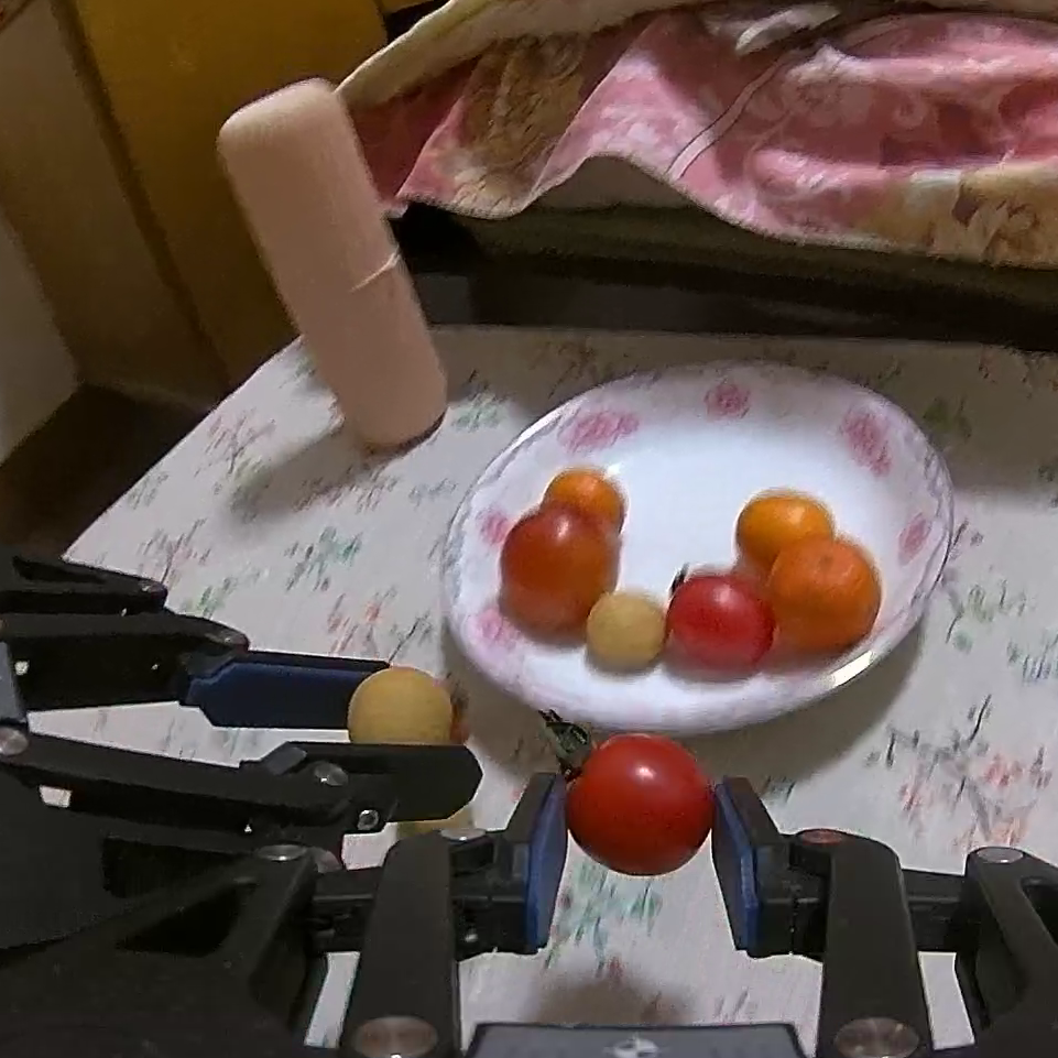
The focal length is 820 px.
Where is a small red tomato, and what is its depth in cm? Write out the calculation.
Position in the image: (641, 797)
Edge pixels: (639, 734), (639, 875)
Apparent size = 875 - 734 = 141 px
True size ~ 2.4 cm
Distance from the camera = focal length * true size / apparent size = 820 * 2.4 / 141 = 14.0 cm
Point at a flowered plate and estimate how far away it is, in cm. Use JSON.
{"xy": [690, 445], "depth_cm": 34.3}
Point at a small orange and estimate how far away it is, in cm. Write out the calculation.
Position in the image: (825, 593)
Edge pixels: (766, 594), (881, 594)
Apparent size = 881 - 766 = 115 px
True size ~ 3.5 cm
Distance from the camera = focal length * true size / apparent size = 820 * 3.5 / 115 = 25.0 cm
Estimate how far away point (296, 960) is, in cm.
7.4
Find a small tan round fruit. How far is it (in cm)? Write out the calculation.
Position in the image: (623, 633)
Edge pixels: (625, 591), (625, 671)
Apparent size = 671 - 591 = 80 px
True size ~ 2.6 cm
Distance from the camera = focal length * true size / apparent size = 820 * 2.6 / 80 = 26.6 cm
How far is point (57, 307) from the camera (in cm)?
86.6
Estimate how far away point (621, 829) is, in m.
0.13
